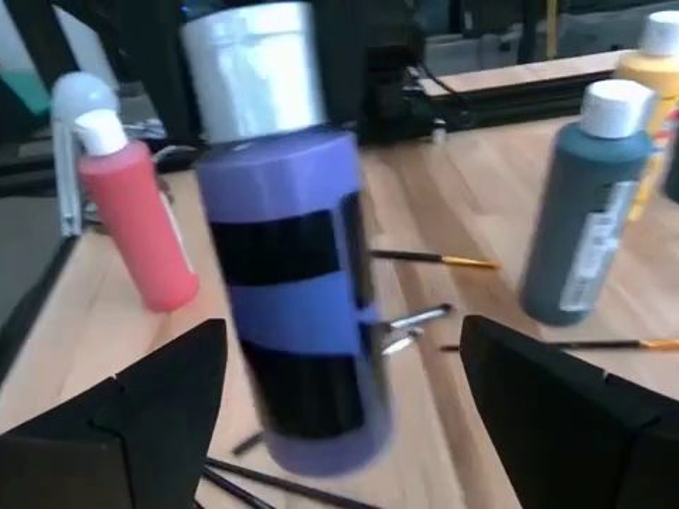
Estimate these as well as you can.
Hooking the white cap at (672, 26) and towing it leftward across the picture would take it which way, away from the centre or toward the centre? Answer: Toward the centre
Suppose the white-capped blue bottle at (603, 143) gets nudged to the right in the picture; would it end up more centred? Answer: No
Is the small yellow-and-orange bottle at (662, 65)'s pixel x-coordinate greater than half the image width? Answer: Yes
